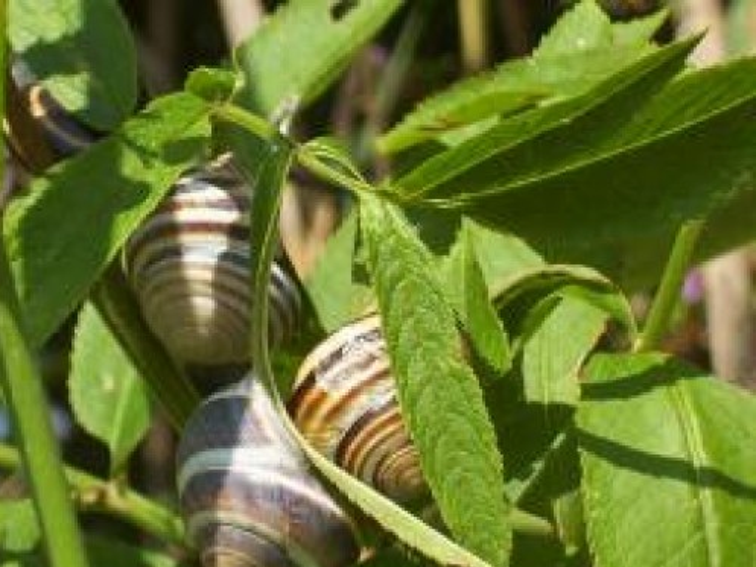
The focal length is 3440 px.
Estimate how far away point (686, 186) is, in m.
0.308
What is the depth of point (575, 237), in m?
0.312
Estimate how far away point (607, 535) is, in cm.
31.7
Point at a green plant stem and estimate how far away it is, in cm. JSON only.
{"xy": [87, 491], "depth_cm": 38.9}
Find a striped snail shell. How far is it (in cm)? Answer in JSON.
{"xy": [256, 499], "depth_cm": 31.9}
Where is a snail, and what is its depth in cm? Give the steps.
Position in the image: (206, 271)
Opposite edges: (189, 172), (235, 376)
Size in pixels = sqrt((235 - 189)^2 + (376 - 172)^2) = 209 px
Physical size ≈ 2.0 cm
Distance from the camera = focal length * physical size / size in pixels = 3440 * 2.0 / 209 = 32.9 cm
